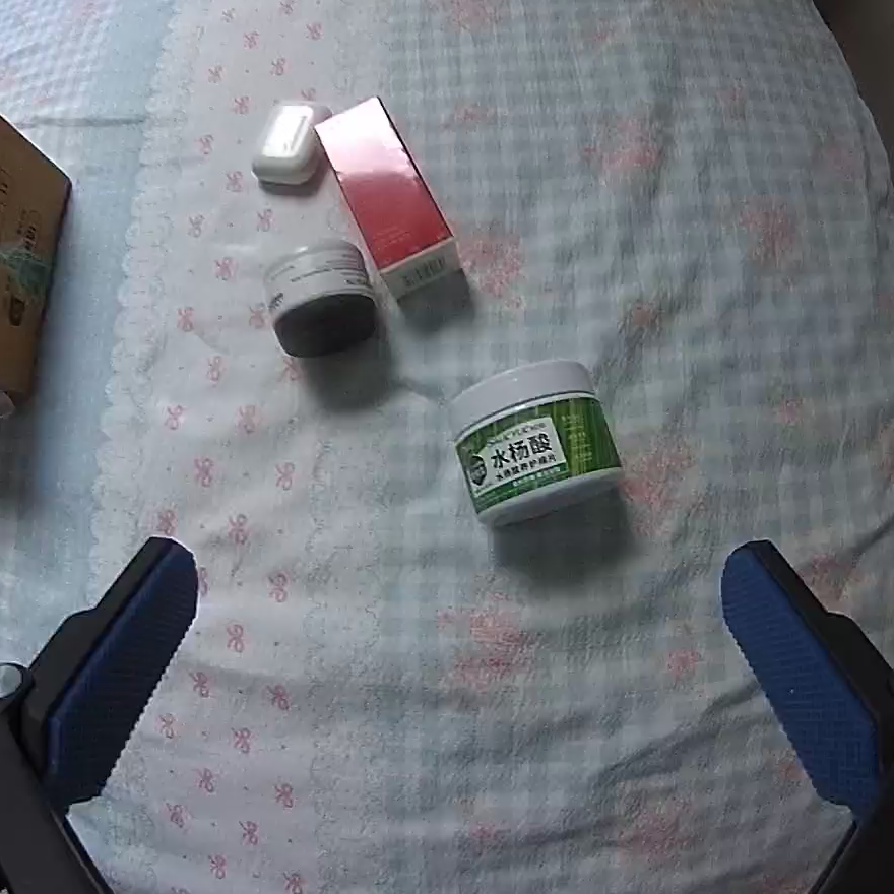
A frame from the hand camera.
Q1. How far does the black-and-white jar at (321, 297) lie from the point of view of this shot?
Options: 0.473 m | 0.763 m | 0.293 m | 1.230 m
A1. 0.293 m

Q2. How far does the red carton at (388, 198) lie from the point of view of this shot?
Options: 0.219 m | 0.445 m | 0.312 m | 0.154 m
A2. 0.312 m

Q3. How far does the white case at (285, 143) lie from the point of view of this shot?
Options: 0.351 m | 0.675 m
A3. 0.351 m

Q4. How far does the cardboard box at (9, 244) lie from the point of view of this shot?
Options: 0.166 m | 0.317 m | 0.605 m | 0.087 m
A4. 0.317 m

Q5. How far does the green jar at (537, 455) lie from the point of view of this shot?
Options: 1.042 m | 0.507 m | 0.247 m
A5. 0.247 m

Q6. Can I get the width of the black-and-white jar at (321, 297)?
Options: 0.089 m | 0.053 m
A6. 0.053 m

